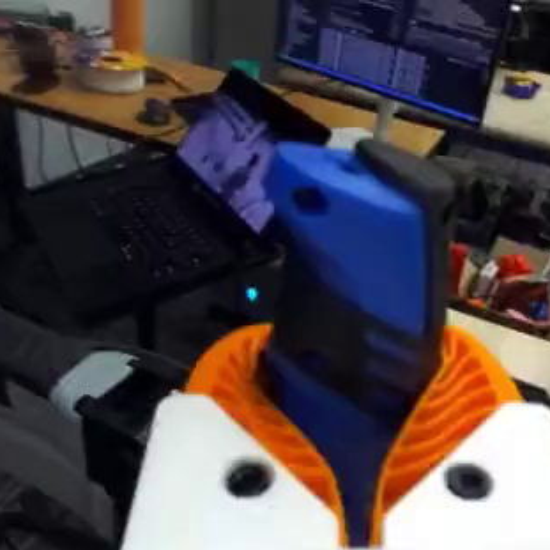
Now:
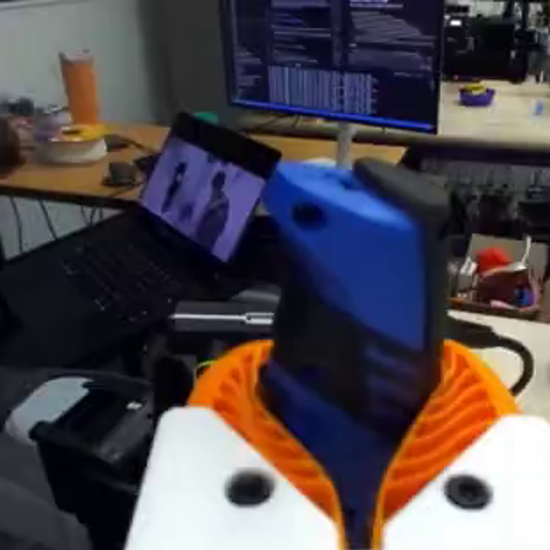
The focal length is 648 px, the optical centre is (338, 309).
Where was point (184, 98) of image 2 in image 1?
[227, 43]
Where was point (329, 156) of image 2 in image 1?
[367, 127]
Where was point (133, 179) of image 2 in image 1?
[167, 119]
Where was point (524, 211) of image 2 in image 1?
[545, 210]
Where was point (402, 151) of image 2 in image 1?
[439, 133]
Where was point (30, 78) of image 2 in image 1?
out of view
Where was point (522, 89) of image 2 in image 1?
out of view
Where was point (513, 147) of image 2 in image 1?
out of view
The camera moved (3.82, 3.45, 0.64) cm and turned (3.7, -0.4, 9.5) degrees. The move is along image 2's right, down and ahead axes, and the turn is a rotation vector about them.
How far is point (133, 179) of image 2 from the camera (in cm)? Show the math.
Match in image 1: (167, 119)
Lens distortion: small
Corrected for the turn = (167, 119) rotated by (-3.7, 0.4, -9.5) degrees = (149, 193)
Disparity in x = 149 − 133 = 16 px
Pixels from centre = 149 − 338 = -189 px
Depth = (focal length × move right − pixels from centre × move ahead) / disparity = (648 × 3.82 − (-189) × 0.64) / 16 = (2475.36 − (-120.96)) / 16 = 2596.32 / 16 = 162.3 cm
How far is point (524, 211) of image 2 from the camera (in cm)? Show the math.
Match in image 1: (545, 210)
Lens distortion: small
Corrected for the turn = (545, 210) rotated by (-3.7, 0.4, -9.5) degrees = (532, 219)
Disparity in x = 532 − 524 = 8 px, too small to triangulate
Estimated depth ≈ 276.4 cm
